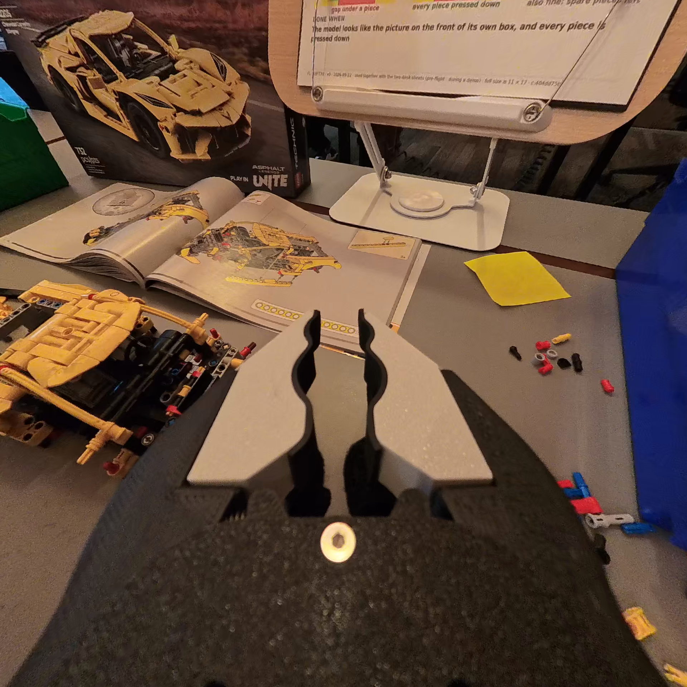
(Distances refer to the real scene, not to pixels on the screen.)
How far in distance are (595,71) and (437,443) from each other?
1.001 ft

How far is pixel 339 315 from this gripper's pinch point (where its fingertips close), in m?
0.127

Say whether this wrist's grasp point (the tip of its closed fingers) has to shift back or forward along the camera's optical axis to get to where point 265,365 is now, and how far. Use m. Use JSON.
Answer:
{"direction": "back", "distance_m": 0.055}

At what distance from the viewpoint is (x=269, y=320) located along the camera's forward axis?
275 millimetres

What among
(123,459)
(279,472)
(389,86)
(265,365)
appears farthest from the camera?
(389,86)

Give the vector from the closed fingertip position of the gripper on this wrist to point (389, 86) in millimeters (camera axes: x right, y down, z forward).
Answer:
(43, -219, 110)

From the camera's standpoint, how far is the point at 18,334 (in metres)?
0.246

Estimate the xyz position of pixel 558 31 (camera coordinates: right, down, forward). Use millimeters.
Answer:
(156, -226, 209)

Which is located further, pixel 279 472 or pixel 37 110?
pixel 37 110

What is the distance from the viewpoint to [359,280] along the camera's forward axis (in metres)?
0.311

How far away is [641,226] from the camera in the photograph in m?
0.363

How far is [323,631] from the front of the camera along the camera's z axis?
40mm

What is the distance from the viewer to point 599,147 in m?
2.130

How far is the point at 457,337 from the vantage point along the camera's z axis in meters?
0.259

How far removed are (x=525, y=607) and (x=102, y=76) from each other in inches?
24.32

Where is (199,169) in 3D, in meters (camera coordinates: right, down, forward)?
(-0.218, -0.263, 0.437)

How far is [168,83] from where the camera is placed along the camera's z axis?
0.364 metres

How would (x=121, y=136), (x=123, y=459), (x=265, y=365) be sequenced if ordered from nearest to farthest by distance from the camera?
(x=265, y=365) → (x=123, y=459) → (x=121, y=136)

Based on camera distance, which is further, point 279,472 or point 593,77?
point 593,77

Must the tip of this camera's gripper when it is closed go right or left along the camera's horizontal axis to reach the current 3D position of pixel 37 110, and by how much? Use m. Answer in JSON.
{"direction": "left", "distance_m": 0.880}

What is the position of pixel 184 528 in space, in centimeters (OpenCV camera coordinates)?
(-3.0, 3.5, 5.5)

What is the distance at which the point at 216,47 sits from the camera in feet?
1.069

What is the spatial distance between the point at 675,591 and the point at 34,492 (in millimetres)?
373

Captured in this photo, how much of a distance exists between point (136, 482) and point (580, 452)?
24.6 cm

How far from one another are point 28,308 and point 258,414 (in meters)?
0.282

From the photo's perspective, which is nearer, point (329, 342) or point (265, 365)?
point (265, 365)

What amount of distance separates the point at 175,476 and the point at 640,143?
11.160 feet
